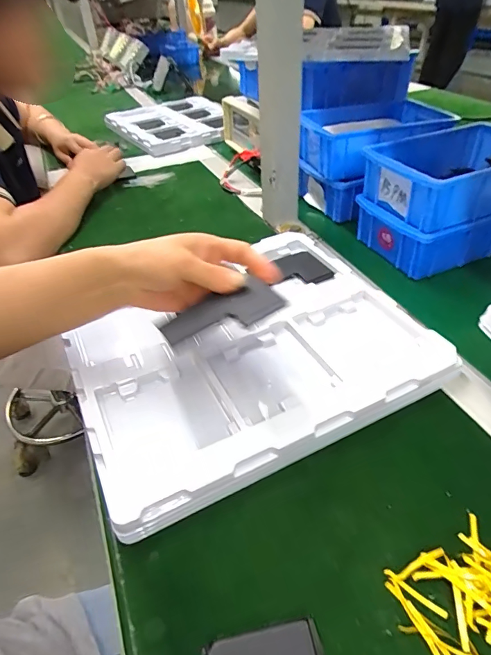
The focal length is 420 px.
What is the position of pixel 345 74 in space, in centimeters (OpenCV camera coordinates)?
(14.9, -37.8, 62.5)

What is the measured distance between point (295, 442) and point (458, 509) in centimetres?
12.2

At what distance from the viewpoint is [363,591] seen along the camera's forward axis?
0.257m

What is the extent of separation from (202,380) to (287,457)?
0.105 metres

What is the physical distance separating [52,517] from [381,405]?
1.080 meters

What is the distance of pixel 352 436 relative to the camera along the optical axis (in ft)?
1.134

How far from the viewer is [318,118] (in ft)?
2.029

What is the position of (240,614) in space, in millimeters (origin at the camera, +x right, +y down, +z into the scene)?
(-3, 171, 249)

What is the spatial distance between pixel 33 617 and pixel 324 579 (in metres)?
0.346

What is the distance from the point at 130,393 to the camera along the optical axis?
36.8 cm

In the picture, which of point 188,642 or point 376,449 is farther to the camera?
point 376,449

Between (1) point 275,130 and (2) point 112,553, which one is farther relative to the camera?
(1) point 275,130

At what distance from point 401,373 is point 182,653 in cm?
25.8

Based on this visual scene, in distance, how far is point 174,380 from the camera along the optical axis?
37.8 centimetres

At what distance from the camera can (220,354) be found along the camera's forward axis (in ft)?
1.310

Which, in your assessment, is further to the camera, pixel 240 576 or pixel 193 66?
pixel 193 66

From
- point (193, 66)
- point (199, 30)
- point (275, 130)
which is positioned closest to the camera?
point (275, 130)

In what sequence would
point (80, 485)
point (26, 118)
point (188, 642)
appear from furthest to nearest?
point (80, 485), point (26, 118), point (188, 642)

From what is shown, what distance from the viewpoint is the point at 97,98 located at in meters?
1.356

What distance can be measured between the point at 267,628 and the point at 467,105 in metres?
1.132

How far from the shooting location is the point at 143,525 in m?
0.282

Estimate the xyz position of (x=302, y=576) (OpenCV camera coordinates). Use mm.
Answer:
(36, 156, 264)

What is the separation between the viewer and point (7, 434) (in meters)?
1.113
